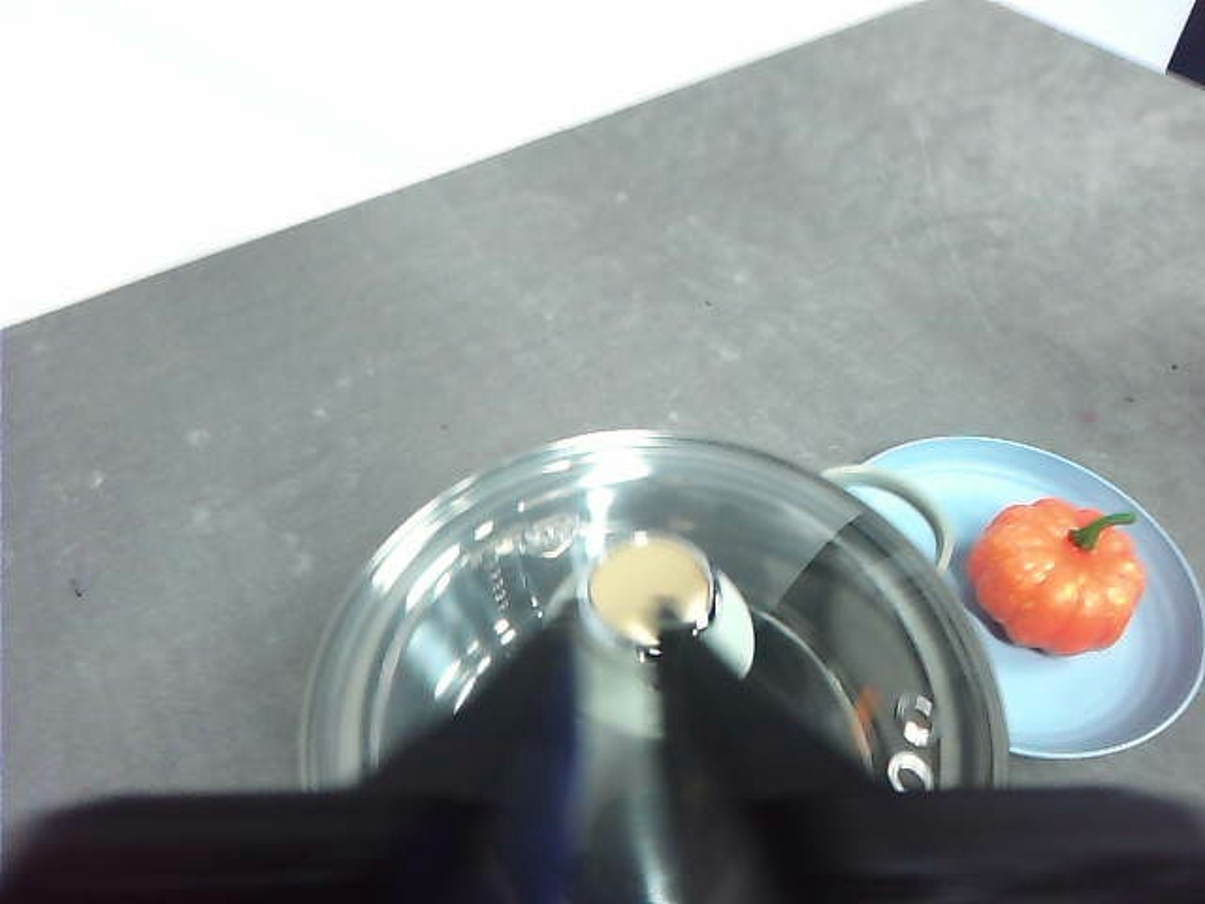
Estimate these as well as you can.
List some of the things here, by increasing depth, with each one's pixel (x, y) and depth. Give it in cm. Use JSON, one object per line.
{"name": "cooking pot", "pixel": [829, 596], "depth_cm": 35.7}
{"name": "orange pumpkin", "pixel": [1060, 577], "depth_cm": 42.2}
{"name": "blue plate", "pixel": [1089, 705], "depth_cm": 43.8}

